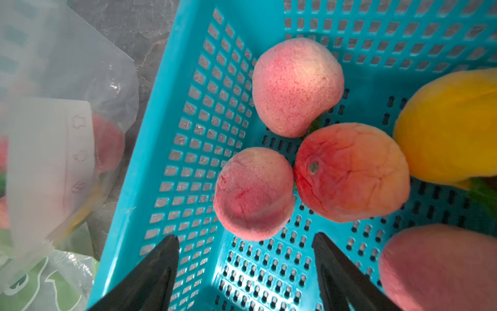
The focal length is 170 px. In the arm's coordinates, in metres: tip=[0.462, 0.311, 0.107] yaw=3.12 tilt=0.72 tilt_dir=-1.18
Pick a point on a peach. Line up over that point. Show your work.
Peach: at (254, 193)
Going straight down, the gripper lands at: (258, 236)
Offset right in the picture ≈ 0.000 m
Offset up in the picture ≈ 0.027 m
Picture right, in the arm's axes = (cos(yaw), sin(yaw)) = (cos(3.12), sin(3.12)) = (-1.000, 0.022)
Picture up, in the arm's axes = (-sin(yaw), cos(yaw)) = (-0.022, -1.000)
Move = offset right * picture right + offset up * picture up = 0.000 * (-1.000, 0.022) + 0.027 * (-0.022, -1.000) = (-0.001, -0.027) m
Goal = tip + move = (0.462, 0.311) + (-0.001, -0.027) = (0.461, 0.284) m
Distance to move = sqrt((-0.001)^2 + (-0.027)^2) = 0.027 m
Already lined up (within 0.02 m)? 0.027 >= 0.02, so no
